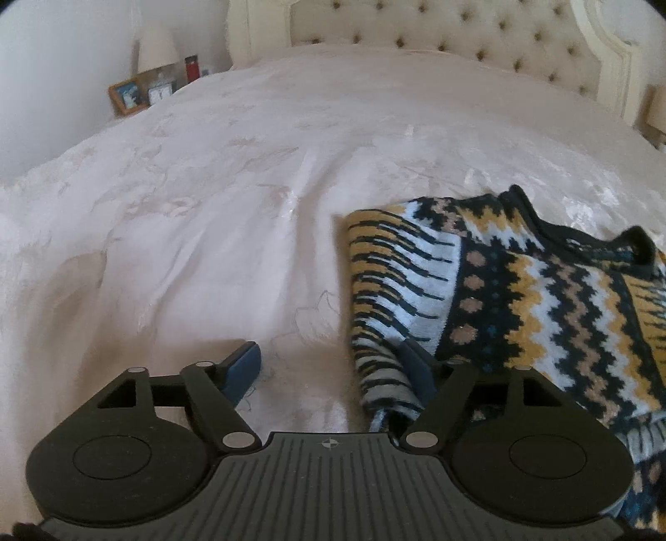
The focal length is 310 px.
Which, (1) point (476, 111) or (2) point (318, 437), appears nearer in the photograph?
(2) point (318, 437)

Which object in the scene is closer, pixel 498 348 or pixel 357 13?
pixel 498 348

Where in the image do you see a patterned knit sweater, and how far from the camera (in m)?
(541,291), 0.138 m

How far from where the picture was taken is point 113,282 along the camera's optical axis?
14.9 cm

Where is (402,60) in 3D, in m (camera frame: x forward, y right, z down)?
(0.707, 0.209, -0.622)

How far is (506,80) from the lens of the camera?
634 millimetres

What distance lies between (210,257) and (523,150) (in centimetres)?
39.7

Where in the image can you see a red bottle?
[190,65]

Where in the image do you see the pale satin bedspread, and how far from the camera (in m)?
(208, 208), 0.206 m

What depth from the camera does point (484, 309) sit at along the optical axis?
13.2 centimetres

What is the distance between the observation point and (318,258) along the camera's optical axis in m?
0.17

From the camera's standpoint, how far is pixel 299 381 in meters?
0.12

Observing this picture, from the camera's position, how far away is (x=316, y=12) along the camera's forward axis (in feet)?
2.65

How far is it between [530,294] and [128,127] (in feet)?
1.95

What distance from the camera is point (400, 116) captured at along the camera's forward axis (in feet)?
1.27

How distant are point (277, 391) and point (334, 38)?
117.7 centimetres

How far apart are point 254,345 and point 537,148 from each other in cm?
45.2

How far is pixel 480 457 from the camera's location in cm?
5.1

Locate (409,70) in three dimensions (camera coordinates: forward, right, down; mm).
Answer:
(632, 201, -521)

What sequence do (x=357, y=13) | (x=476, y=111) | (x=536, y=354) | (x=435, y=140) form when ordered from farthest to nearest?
1. (x=357, y=13)
2. (x=476, y=111)
3. (x=435, y=140)
4. (x=536, y=354)
